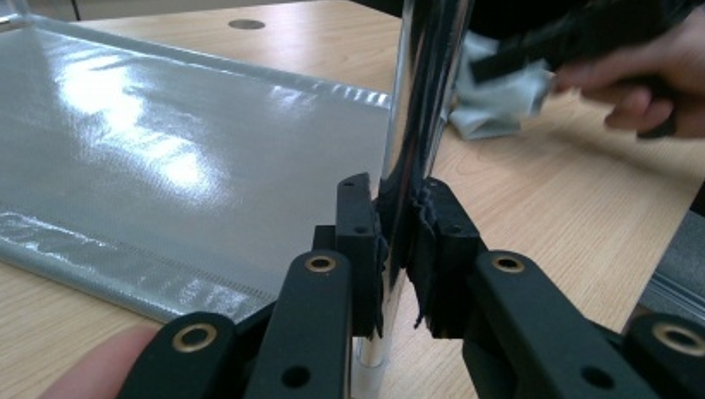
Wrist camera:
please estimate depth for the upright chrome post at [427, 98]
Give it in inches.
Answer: 3.0 in
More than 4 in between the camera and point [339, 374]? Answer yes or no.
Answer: No
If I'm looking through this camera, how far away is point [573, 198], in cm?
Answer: 26.2 cm
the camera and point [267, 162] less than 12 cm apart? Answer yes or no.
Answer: No
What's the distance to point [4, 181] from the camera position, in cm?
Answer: 21.8 cm
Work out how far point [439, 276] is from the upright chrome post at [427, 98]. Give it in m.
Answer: 0.037 m
